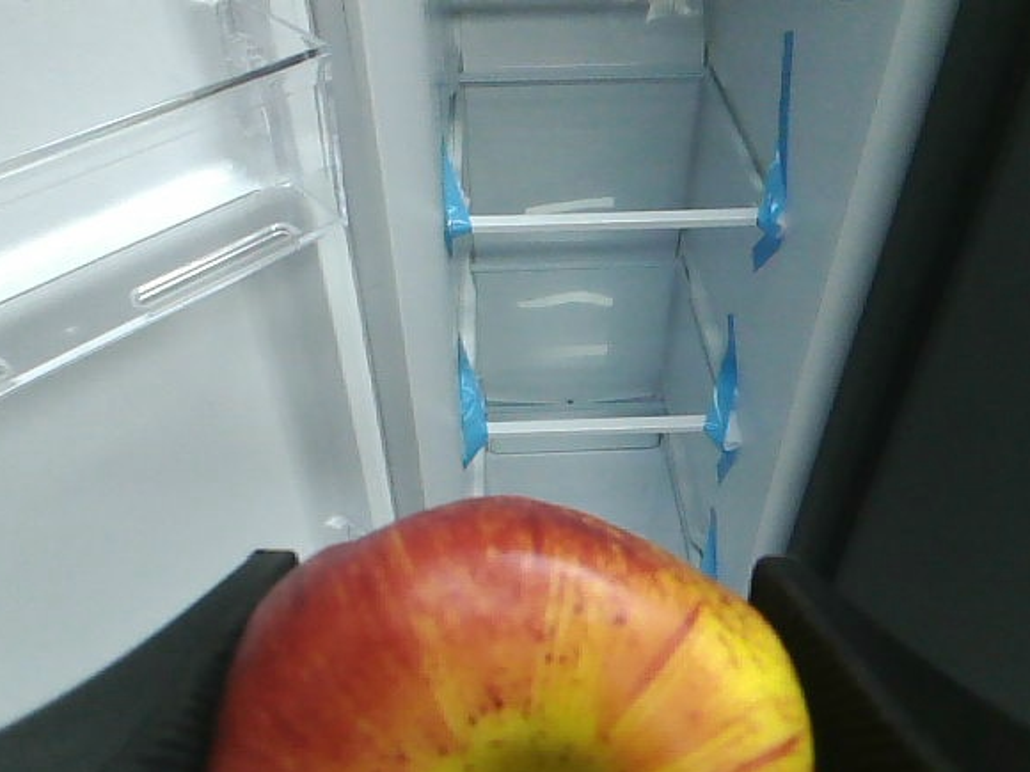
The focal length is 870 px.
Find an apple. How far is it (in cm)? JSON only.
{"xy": [514, 710], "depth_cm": 8.6}
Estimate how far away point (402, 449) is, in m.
0.69
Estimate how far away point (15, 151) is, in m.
0.35
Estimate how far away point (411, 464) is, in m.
0.72
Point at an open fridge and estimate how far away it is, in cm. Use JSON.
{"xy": [576, 338], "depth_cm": 128.8}
